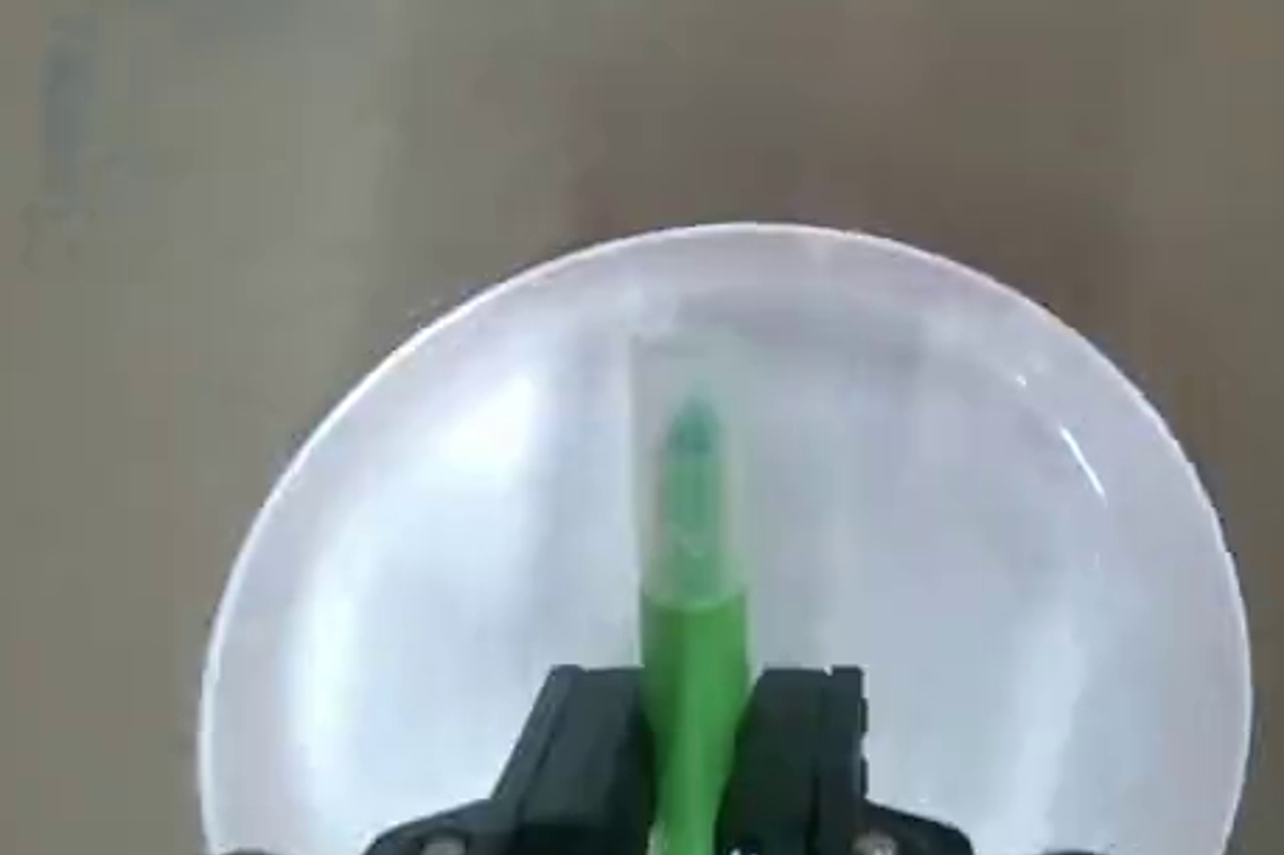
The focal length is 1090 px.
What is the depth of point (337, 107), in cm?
18.3
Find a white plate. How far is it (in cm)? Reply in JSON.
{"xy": [977, 520], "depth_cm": 19.8}
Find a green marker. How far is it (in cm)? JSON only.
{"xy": [716, 688], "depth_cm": 13.7}
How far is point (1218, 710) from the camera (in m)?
0.200
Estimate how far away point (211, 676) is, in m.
0.177
